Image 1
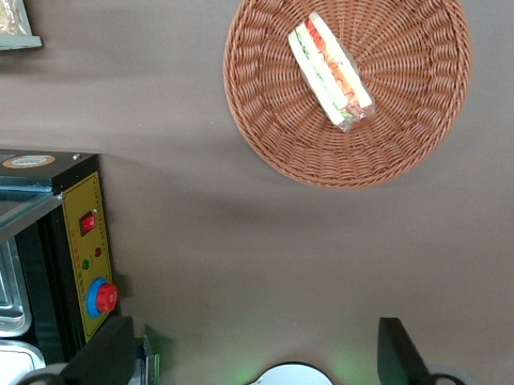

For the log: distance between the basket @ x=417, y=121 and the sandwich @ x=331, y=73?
15.2 cm
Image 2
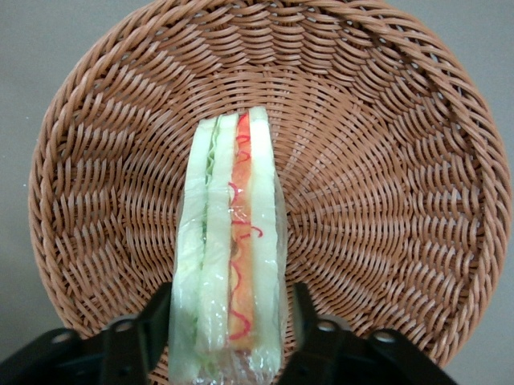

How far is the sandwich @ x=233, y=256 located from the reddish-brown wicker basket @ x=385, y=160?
13.6 cm
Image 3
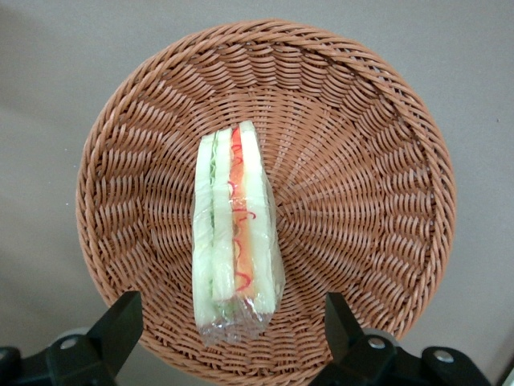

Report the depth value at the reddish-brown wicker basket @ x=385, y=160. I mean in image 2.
21.9 cm
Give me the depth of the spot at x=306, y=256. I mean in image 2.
23.6 cm
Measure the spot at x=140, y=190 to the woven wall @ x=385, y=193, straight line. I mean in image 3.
21.9 cm
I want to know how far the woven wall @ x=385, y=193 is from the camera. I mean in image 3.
27.3 cm
